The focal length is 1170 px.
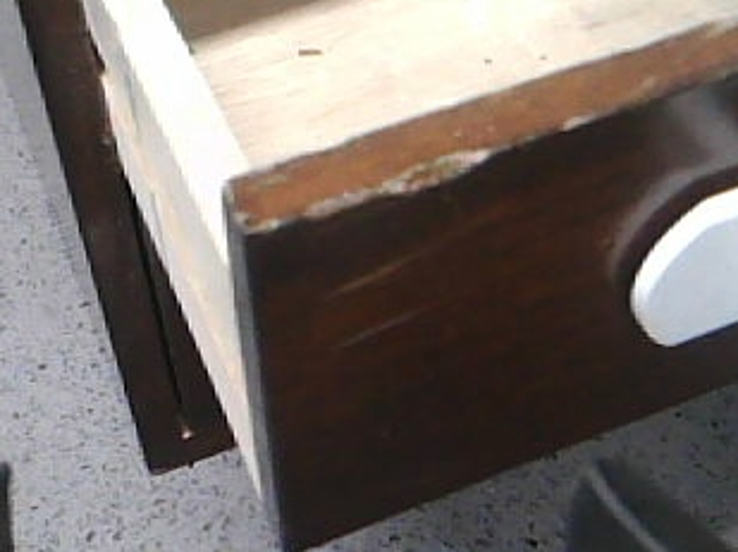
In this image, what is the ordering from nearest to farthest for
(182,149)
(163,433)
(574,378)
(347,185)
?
(347,185)
(182,149)
(574,378)
(163,433)

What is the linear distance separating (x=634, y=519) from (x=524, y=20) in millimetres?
194

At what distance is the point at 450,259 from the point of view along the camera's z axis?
0.148 meters

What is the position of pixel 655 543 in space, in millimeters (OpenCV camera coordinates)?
(22, 21, 97)

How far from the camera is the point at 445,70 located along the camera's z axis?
266mm

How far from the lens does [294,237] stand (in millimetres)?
133

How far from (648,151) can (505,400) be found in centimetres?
4.6

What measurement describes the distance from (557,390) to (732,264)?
0.032 meters

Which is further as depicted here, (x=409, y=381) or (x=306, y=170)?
(x=409, y=381)

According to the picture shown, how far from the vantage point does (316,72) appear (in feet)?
0.858

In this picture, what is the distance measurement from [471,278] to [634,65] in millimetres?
33

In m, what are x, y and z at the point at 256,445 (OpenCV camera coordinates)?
(-0.016, 0.024, 0.170)

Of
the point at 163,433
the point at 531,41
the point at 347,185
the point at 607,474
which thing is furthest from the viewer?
the point at 163,433

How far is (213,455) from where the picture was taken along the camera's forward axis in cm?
33.2

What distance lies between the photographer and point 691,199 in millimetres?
160

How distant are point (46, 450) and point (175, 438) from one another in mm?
45

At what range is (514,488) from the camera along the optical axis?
1.066 feet

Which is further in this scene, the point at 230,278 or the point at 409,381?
the point at 409,381

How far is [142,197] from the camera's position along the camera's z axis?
0.221 m

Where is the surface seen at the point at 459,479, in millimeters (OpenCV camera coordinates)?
(14, 32, 189)

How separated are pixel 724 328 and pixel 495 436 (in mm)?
40

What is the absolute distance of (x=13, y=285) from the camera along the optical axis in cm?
37.8
